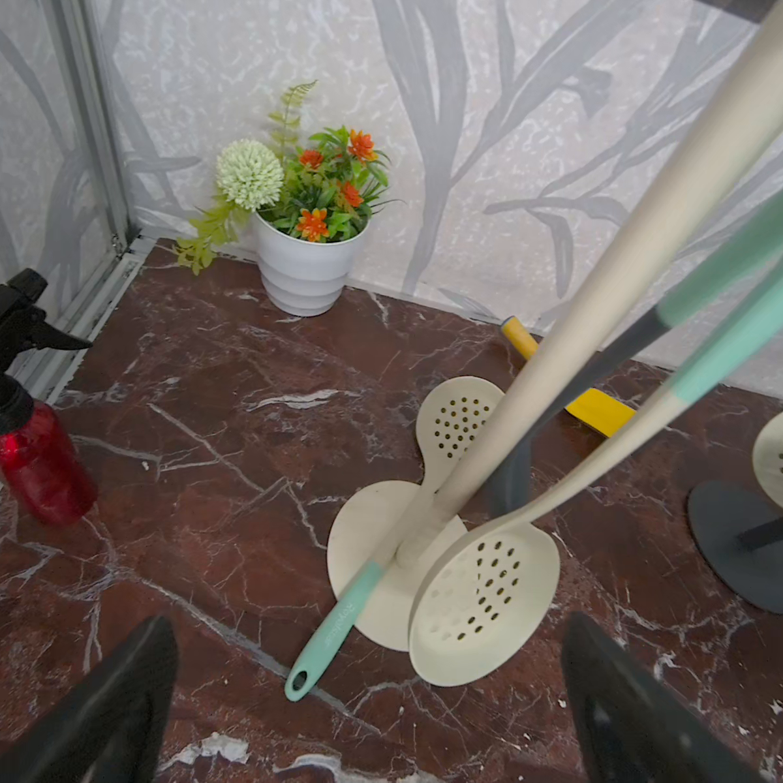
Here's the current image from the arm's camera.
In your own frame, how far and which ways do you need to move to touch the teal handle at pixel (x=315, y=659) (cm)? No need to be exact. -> Left 4 cm / down 23 cm / forward 14 cm.
